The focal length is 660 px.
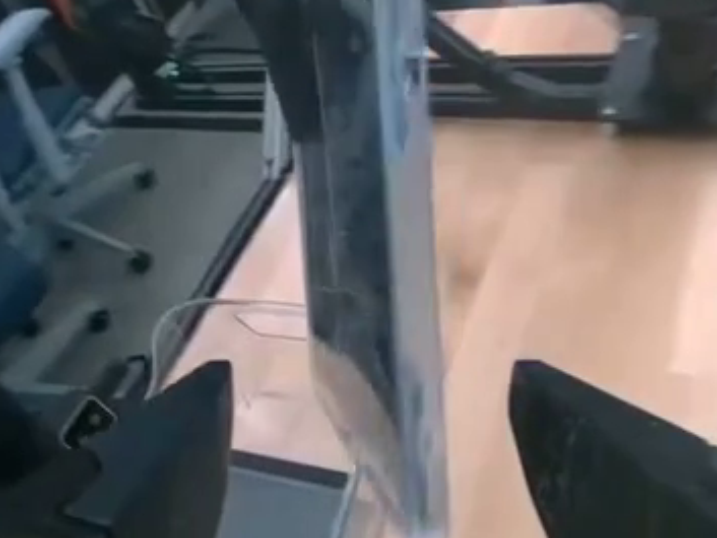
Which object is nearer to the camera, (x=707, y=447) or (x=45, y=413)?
(x=707, y=447)

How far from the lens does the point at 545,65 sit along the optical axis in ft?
2.19

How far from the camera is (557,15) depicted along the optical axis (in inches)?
29.02

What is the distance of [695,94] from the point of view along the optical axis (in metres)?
0.56

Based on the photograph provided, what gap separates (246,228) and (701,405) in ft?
1.40

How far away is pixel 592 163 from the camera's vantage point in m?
0.59

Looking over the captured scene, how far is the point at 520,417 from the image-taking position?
0.334 ft

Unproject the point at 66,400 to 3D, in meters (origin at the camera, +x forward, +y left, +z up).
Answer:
(0.502, 0.236, -0.106)

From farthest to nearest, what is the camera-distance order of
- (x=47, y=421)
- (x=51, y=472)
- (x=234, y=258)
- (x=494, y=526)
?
(x=234, y=258) → (x=47, y=421) → (x=494, y=526) → (x=51, y=472)

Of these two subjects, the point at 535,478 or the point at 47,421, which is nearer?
the point at 535,478

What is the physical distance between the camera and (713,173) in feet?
1.79

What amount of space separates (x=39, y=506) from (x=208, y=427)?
0.096 ft

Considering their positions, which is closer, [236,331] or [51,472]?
[51,472]

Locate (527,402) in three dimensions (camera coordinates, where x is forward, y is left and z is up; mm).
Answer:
(99, -25, -20)

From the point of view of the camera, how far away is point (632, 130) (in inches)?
23.59

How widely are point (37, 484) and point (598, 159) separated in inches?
23.30

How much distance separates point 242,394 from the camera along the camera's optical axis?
1.736 ft

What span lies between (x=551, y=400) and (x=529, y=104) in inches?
23.04

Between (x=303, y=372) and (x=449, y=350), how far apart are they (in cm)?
11.8

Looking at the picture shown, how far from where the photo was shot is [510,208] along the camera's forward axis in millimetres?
581

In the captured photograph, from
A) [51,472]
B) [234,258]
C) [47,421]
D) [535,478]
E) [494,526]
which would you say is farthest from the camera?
[234,258]

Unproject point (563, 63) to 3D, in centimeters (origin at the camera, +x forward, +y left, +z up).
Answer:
(66.2, -19.8, 20.0)

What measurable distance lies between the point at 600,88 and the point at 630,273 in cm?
20.2
